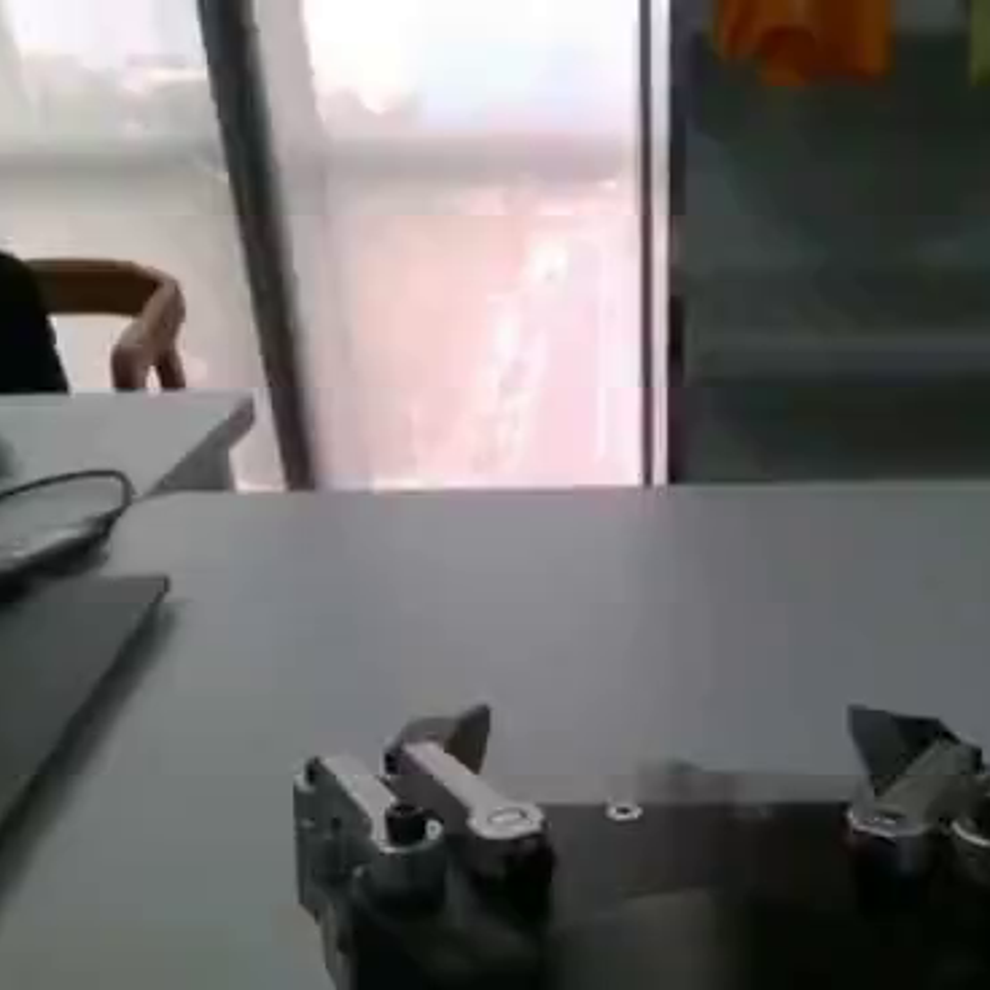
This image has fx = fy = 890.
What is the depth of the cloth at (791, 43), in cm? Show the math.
Physical size ≈ 17.7 cm
Edges: (714, 43), (889, 43)
Size in the image = 889 - 714 = 175 px
Distance = focal length × physical size / size in the image = 890 × 17.7 / 175 = 90.0 cm
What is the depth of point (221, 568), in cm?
45.4
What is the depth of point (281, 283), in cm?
159.6
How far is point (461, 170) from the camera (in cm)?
150.9
